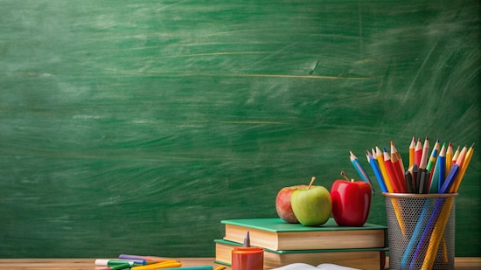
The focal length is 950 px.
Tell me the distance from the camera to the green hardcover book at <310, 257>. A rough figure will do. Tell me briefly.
Maybe 131 centimetres.
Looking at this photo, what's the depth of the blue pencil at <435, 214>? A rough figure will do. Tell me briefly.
The camera is 129 centimetres from the blue pencil at <435, 214>.
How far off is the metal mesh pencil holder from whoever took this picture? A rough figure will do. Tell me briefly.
Somewhere near 130 centimetres.
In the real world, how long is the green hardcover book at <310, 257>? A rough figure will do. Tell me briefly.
24 centimetres, roughly.
